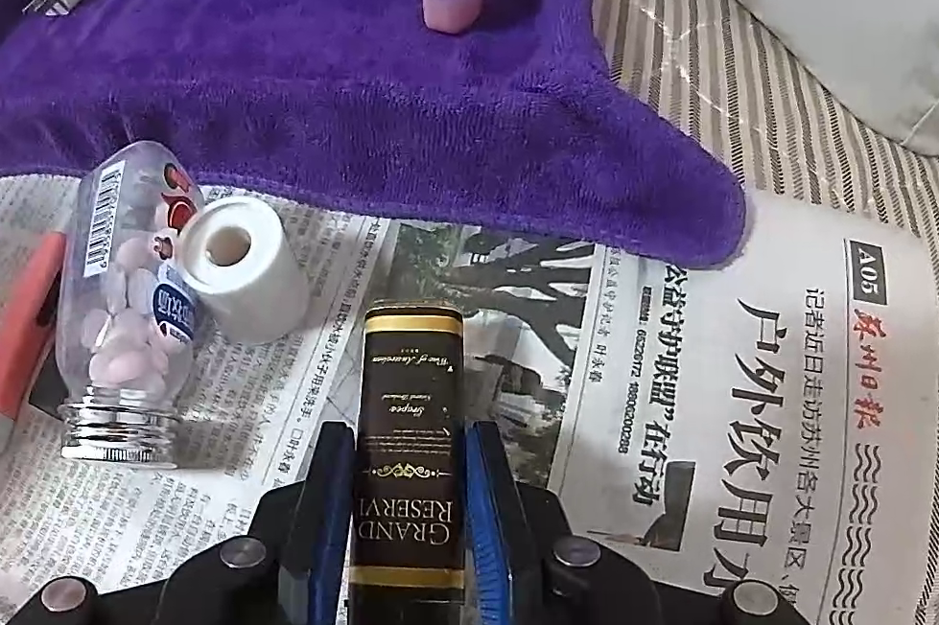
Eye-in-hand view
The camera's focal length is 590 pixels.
### Is a small rightward camera yaw a good way to centre the white roll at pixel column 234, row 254?
1) yes
2) no
2

### Should a rope on the white roll be pulled leftwards to centre it in the frame?
1) no
2) yes
1

